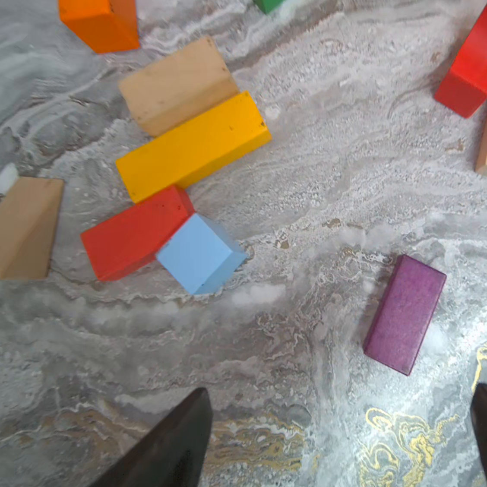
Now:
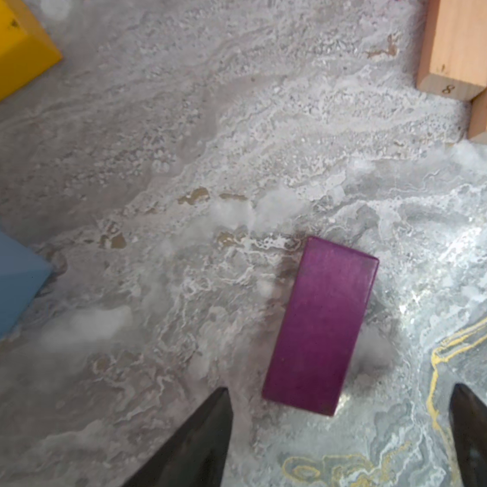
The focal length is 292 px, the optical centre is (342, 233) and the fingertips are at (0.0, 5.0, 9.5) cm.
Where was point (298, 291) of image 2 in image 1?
[393, 287]
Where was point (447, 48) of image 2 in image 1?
out of view
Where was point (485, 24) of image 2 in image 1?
out of view
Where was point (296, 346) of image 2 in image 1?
[388, 323]
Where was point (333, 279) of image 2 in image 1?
[417, 283]
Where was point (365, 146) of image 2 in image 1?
[439, 204]
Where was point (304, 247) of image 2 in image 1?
[397, 262]
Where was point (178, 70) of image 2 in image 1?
[332, 150]
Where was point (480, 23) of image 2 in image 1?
out of view
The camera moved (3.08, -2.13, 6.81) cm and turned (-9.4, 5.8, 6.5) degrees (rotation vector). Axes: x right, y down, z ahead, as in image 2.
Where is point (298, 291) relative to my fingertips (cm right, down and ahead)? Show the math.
Match in image 1: (393, 287)
Lens distortion: small
Without the rotation = (393, 287) rotated by (9.4, -5.8, -6.5) degrees = (365, 234)
Disparity in x = 365 − 298 = 67 px
Pixels from centre = 365 − 342 = 23 px
Depth = (focal length × move right − pixels from centre × move ahead) / disparity = (292 × 3.08 − 23 × 6.81) / 67 = (899.36 − 156.63) / 67 = 742.73 / 67 = 11.1 cm
Right of the camera = (x − centre x) × depth / focal length = (298 − 342) × 11.1 / 292 = -1.7 cm
Down from the camera = (y − centre y) × depth / focal length = (291 − 233) × 11.1 / 292 = 2.2 cm
From the fingertips = (right, down, depth) − fingertips = (-1.7, 2.2, 11.1) − (0.0, 5.0, 9.5) = (-1.7, -2.8, 1.6) cm
Would closing now pinch that exact spot? no
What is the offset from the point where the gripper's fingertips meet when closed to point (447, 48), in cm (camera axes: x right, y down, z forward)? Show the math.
Match in image 1: out of view, so can't triangulate
Depth ≈ 11.2 cm
Right of the camera ≈ 4.1 cm
Down from the camera ≈ -6.7 cm
From the fingertips = (right, down, depth) − fingertips = (4.1, -6.7, 11.2) − (0.0, 5.0, 9.5) = (4.1, -11.7, 1.7) cm
Would closing now pinch that exact spot? no
